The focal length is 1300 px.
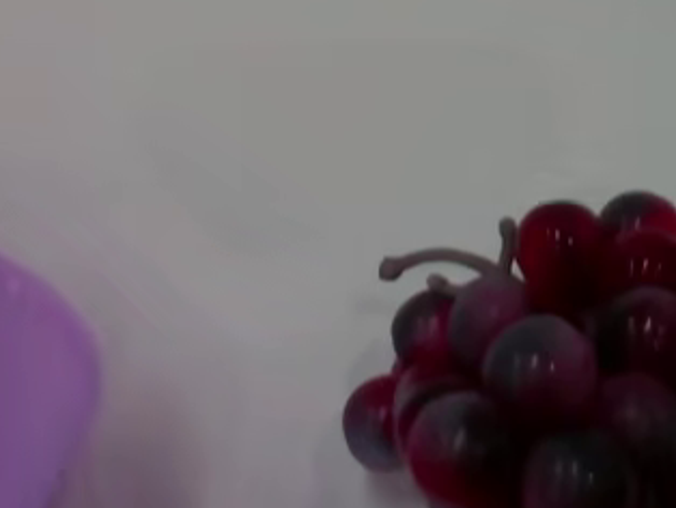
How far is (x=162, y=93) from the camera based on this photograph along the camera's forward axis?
347 millimetres

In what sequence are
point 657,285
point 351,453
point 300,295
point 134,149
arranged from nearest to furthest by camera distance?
point 657,285 → point 351,453 → point 300,295 → point 134,149

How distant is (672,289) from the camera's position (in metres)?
0.24

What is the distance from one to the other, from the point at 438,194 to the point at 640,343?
93 mm

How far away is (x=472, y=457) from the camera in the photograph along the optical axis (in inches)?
8.73

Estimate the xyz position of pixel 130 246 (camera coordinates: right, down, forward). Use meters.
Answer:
(-0.049, -0.002, 0.321)

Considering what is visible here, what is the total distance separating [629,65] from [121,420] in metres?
0.15

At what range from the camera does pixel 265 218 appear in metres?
0.32

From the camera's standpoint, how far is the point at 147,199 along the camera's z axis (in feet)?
1.08

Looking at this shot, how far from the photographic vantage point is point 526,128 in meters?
0.32

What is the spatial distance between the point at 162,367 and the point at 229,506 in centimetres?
3.9

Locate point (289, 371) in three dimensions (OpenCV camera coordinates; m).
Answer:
(-0.010, 0.026, 0.292)

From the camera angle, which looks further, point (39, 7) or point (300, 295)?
point (39, 7)

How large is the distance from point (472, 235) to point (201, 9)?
111mm

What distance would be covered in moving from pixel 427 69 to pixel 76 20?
4.04 inches

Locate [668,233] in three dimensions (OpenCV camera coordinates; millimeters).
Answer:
(64, -4, 248)

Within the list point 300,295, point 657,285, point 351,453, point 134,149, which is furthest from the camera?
point 134,149

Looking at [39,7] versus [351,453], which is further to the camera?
[39,7]

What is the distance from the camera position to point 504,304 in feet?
0.79

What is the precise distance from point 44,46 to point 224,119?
6.2cm

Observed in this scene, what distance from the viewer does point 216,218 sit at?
32.1 centimetres

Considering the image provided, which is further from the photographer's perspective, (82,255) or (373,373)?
(82,255)

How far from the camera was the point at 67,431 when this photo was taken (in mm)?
252
